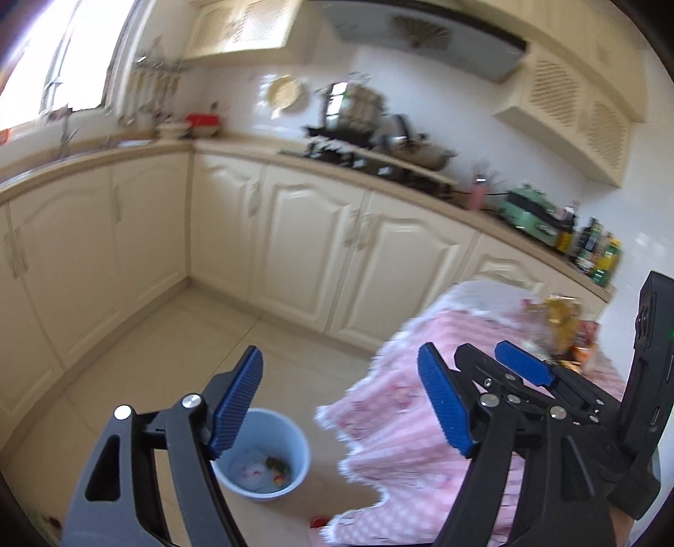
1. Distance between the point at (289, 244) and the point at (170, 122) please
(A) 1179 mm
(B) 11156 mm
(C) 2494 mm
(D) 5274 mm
(A)
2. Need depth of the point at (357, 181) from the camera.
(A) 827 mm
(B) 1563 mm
(A)
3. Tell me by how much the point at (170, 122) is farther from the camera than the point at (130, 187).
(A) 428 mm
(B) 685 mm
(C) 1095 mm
(A)
